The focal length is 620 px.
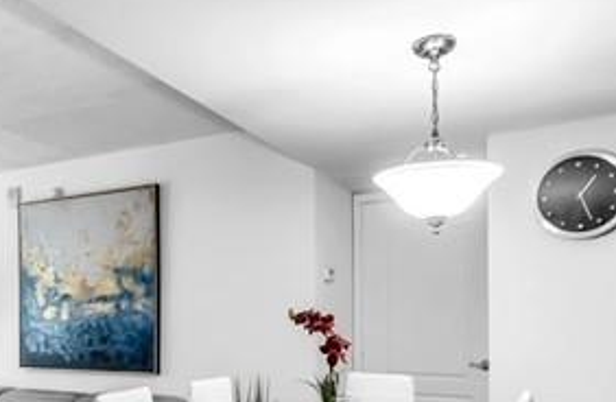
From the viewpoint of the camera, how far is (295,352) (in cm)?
393

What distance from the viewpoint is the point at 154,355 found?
4286mm

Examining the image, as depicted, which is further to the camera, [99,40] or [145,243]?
[145,243]

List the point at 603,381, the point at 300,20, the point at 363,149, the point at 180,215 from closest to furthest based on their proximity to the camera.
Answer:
the point at 300,20
the point at 603,381
the point at 363,149
the point at 180,215

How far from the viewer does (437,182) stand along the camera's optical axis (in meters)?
2.21

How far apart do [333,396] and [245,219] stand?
2066mm

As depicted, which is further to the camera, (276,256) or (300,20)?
(276,256)

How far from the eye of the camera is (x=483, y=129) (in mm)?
3400

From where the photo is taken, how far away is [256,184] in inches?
166

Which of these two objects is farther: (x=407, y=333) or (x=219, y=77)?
(x=407, y=333)

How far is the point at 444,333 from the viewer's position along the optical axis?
14.4ft

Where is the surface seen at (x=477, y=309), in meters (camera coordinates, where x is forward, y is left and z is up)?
(4.34, -1.12, -0.76)

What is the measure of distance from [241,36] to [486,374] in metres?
3.04

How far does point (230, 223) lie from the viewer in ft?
14.0

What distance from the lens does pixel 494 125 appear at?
3.31 m

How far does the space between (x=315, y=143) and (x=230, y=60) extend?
122cm

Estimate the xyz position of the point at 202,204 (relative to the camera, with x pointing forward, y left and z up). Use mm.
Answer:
(4365, 765, -38)

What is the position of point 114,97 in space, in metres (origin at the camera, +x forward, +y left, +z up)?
(3.52, 1.10, 0.57)

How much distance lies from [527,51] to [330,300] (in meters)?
2.24

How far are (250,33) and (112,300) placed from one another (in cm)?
292

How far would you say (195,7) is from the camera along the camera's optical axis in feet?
6.46

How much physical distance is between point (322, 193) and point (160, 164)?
1.23 metres

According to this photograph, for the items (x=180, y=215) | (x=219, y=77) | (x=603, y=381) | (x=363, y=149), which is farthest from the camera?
(x=180, y=215)
